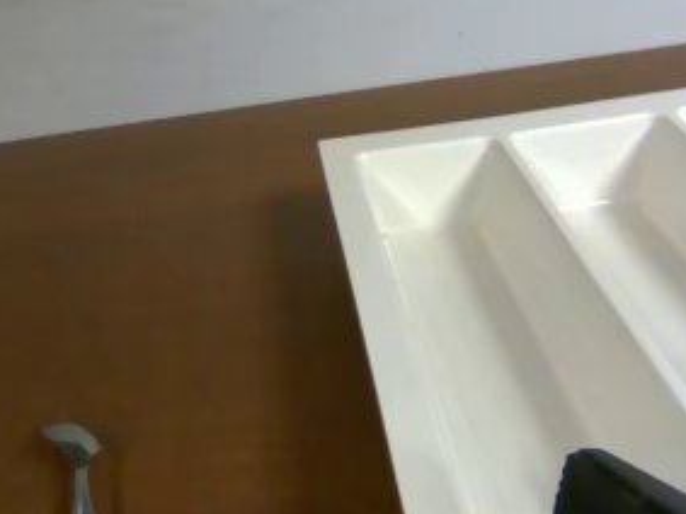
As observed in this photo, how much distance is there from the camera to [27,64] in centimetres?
56.2

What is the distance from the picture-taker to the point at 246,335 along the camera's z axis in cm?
37.7

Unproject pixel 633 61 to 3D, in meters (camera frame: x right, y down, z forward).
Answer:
(0.204, -0.141, 0.606)

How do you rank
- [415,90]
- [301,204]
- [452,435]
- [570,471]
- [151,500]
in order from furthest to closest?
[415,90]
[301,204]
[452,435]
[151,500]
[570,471]

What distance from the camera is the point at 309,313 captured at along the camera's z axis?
387 millimetres

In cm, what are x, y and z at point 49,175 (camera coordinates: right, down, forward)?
(-20.9, -5.8, 53.5)

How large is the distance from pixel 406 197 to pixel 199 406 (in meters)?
0.16

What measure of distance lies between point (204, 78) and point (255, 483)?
36.6cm

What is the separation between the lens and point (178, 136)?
0.57 metres

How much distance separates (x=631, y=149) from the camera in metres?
0.43

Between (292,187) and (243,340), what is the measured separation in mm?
143

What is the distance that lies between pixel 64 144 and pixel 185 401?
314mm

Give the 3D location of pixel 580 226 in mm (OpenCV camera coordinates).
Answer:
(118, -16, 433)

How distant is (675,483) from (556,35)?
0.42 m

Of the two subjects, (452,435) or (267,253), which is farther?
(267,253)

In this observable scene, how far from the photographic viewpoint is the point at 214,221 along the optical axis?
464mm

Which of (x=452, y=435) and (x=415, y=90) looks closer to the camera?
(x=452, y=435)

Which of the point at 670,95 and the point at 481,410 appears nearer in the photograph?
the point at 481,410

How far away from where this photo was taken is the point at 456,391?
0.34 m

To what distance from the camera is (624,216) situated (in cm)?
43.8

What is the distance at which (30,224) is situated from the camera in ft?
1.57

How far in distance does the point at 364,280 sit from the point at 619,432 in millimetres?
105

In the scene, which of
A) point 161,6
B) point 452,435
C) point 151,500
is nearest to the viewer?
point 151,500
